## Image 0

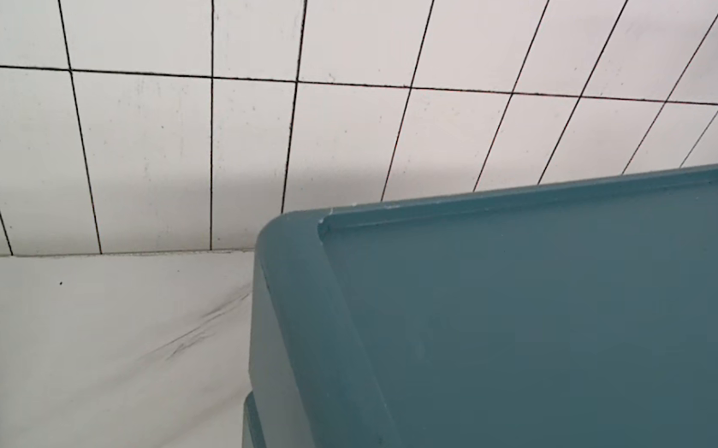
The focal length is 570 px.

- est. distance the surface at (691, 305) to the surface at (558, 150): 32.0cm
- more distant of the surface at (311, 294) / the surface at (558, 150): the surface at (558, 150)
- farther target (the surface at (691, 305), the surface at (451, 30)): the surface at (451, 30)
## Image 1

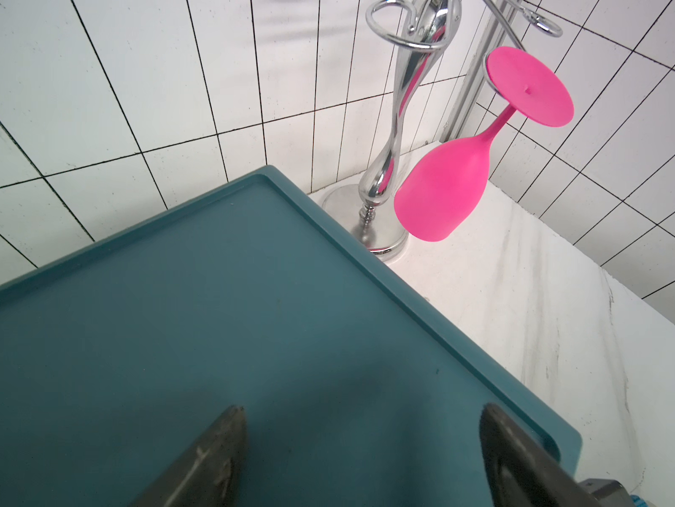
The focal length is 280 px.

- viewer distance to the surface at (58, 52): 22.7cm
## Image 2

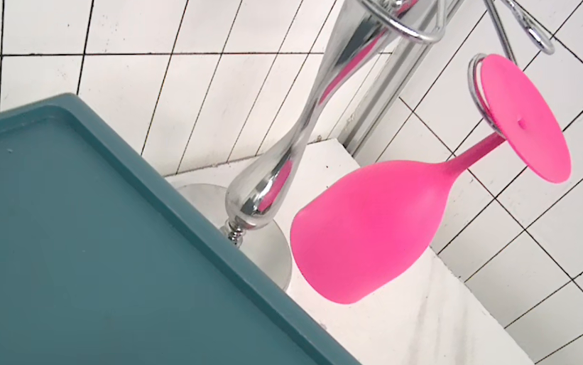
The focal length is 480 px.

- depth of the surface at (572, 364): 60.9cm
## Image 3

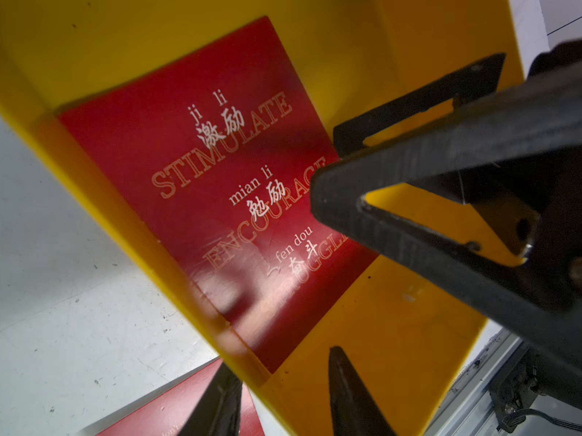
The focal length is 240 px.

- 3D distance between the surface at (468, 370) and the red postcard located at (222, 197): 38.6cm
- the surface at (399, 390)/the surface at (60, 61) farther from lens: the surface at (399, 390)
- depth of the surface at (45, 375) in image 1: 11.1cm
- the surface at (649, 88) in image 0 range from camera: 44.3cm
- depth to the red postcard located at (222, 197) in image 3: 10.8cm
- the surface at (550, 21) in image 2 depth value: 58.2cm
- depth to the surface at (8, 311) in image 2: 12.3cm
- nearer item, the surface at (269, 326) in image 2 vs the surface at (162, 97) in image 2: the surface at (269, 326) in image 2
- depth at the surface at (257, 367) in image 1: 11.5cm
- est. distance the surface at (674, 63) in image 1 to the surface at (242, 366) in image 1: 60.4cm
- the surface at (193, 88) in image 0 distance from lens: 35.3cm
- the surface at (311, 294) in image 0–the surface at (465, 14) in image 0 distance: 28.2cm
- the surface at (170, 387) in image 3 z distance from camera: 16.6cm
